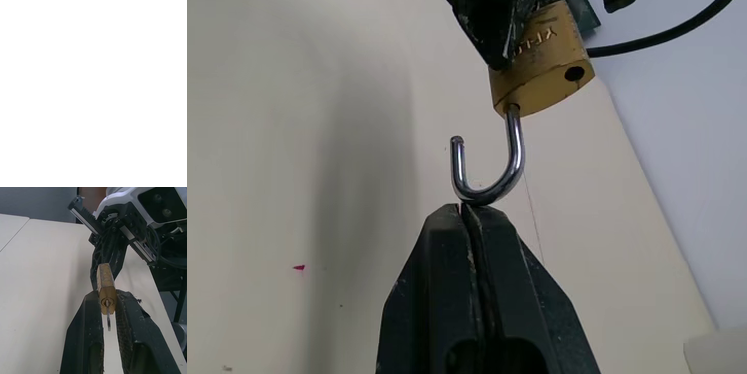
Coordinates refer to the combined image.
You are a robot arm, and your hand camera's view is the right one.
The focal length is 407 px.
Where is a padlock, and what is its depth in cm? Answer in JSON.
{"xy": [542, 69], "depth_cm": 10.1}
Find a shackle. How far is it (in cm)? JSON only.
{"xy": [516, 153], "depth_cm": 9.7}
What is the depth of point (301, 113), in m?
0.239
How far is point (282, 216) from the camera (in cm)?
19.6
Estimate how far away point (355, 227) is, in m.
0.224
